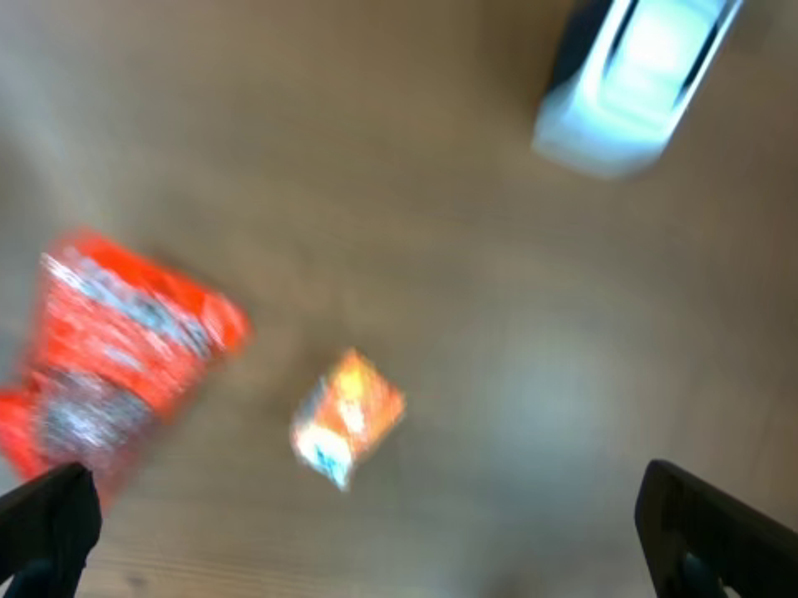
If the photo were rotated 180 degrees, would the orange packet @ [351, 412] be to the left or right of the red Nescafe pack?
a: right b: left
b
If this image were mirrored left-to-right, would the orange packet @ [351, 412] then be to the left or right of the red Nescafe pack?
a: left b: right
a
